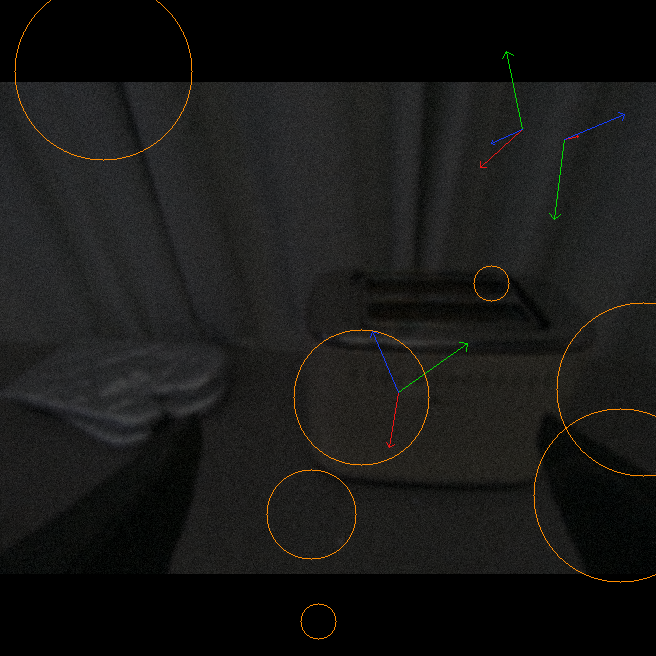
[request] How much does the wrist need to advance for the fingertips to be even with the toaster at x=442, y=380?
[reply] 19.5 centimeters
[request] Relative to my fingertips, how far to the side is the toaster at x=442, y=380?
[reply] right 8.4 centimeters
